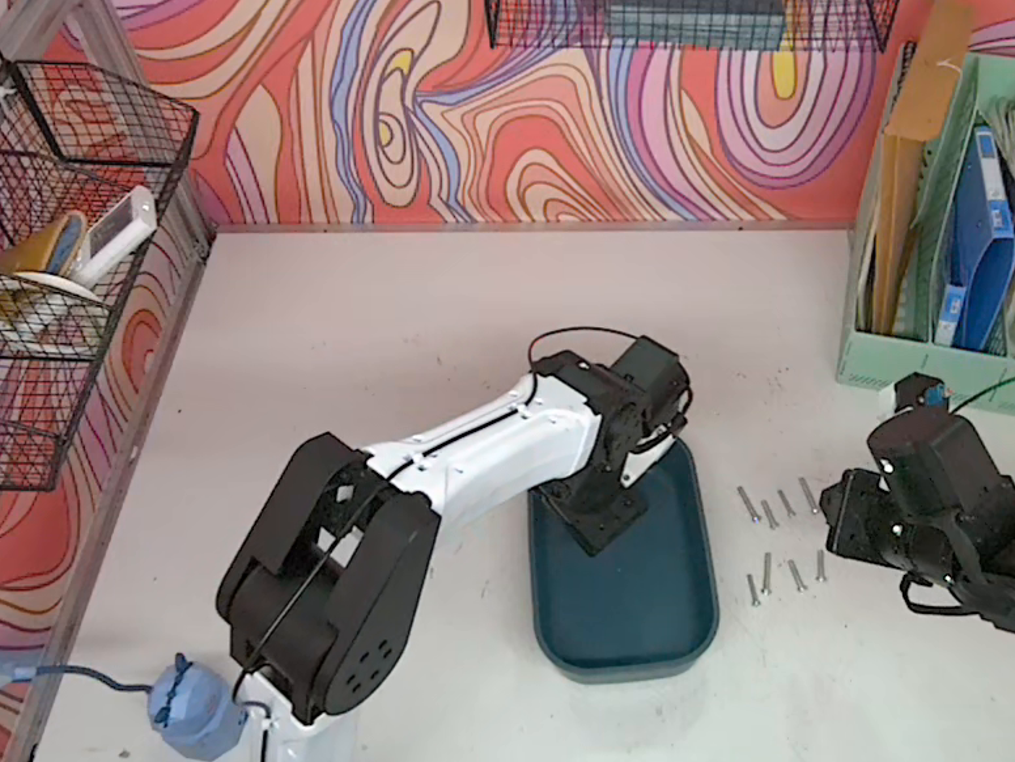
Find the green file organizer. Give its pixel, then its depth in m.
(976, 276), 0.956 m
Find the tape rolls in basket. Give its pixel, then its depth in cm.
(62, 257), 76.4 cm
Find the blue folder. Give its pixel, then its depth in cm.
(988, 233), 91.9 cm
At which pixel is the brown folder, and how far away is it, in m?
(933, 63), 0.894 m
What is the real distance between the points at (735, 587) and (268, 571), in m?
0.525
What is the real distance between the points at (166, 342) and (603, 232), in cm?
55.8
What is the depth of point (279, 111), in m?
1.133
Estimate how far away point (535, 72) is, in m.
1.098
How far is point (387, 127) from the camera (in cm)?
115.3
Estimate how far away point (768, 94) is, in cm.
113.1
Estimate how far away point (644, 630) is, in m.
0.890
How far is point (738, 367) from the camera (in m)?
1.091
